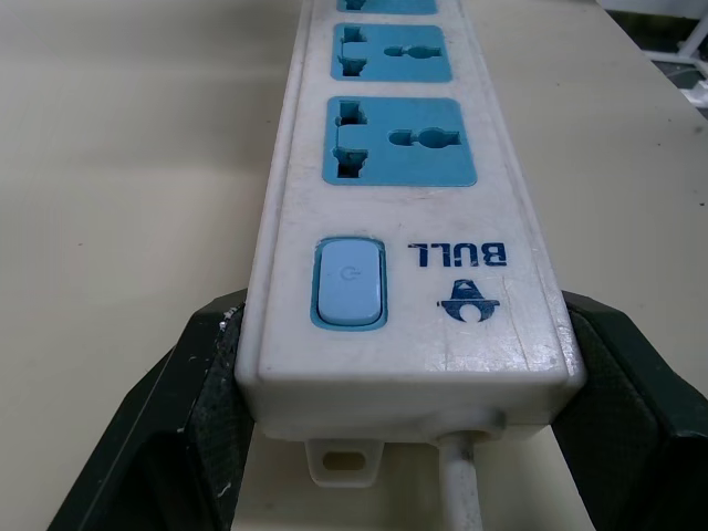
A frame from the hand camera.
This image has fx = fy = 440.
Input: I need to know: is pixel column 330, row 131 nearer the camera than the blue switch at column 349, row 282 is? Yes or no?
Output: no
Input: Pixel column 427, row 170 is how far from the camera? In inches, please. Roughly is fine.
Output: ~4 in
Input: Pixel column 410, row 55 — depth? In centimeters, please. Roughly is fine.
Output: ~13 cm
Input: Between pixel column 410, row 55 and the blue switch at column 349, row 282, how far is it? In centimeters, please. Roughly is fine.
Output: ~9 cm
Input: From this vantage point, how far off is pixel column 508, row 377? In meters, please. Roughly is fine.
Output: ~0.07 m
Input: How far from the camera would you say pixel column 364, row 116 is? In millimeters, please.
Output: ~108 mm
